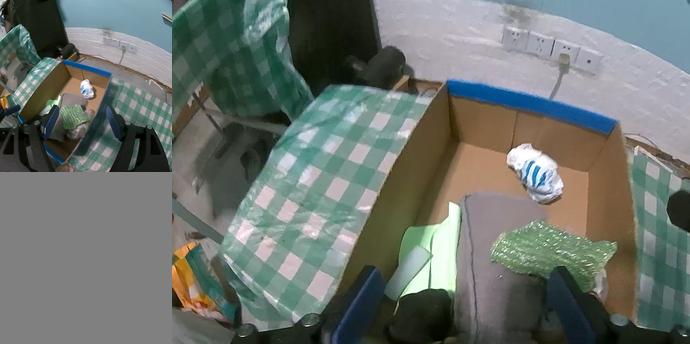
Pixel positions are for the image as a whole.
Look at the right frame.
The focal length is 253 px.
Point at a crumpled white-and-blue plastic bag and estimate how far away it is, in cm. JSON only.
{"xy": [535, 172], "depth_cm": 29.2}
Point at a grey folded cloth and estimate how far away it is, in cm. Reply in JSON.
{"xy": [490, 273], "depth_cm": 24.2}
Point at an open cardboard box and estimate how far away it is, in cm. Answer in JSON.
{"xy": [400, 186], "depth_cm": 24.6}
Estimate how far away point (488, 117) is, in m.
0.325
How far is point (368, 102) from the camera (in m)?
0.413
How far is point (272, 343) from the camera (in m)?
0.056
